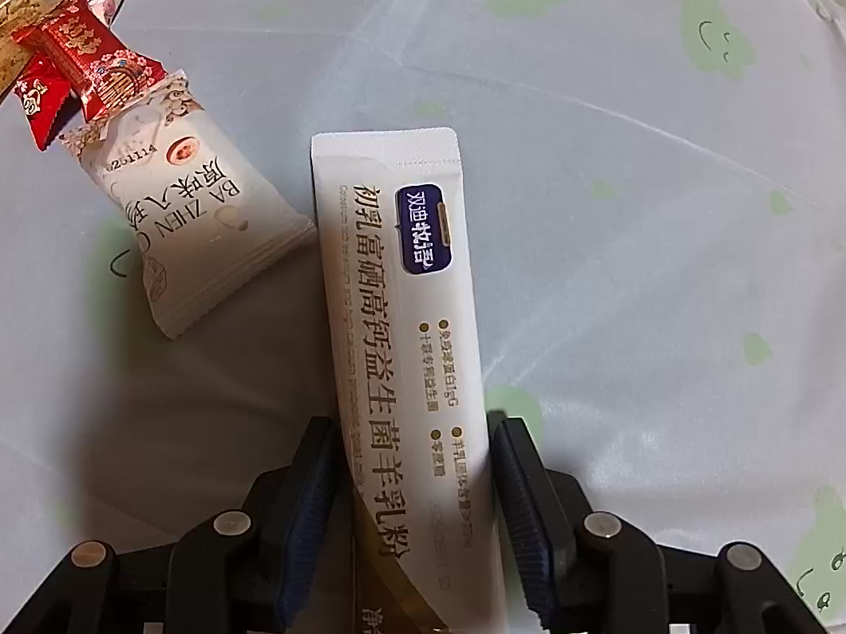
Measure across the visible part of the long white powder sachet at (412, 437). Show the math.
Actual size ≈ 3.4 cm
Edge pixels: (344, 442), (488, 433)
Size in pixels = sqrt((488 - 344)^2 + (442 - 433)^2) = 144 px
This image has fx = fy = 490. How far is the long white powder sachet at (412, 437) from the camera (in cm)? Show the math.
Depth = focal length * actual size / size in pixels = 490 * 3.4 / 144 = 11.6 cm
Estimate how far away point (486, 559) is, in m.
0.104
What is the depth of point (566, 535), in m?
0.075
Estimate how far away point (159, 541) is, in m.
0.104
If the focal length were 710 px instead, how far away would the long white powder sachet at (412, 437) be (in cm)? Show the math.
Depth = focal length * actual size / size in pixels = 710 * 3.4 / 144 = 16.8 cm
